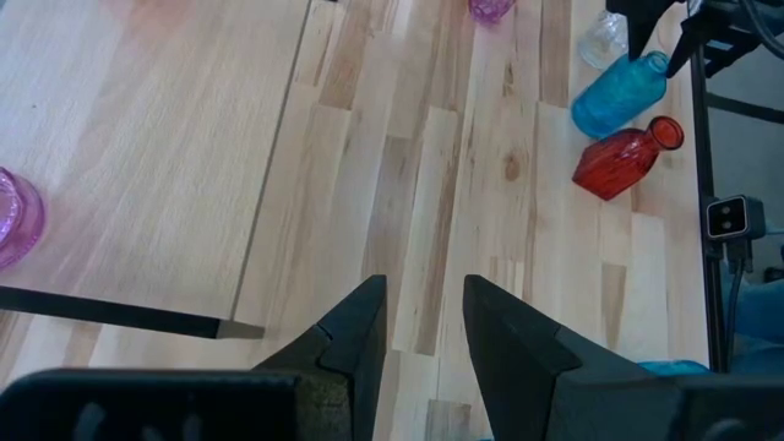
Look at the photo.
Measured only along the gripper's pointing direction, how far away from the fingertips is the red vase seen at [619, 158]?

In the pointing direction, the distance still to close between the jaws and the red vase seen at [619, 158] is 0.326 m.

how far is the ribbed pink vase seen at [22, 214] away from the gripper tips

The straight-line distance between the gripper tips and the ribbed pink vase seen at [22, 214] is 0.252 m.

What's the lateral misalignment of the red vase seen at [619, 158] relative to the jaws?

Compared with the fingertips, the red vase seen at [619, 158] sits off to the side by 0.230 m right.

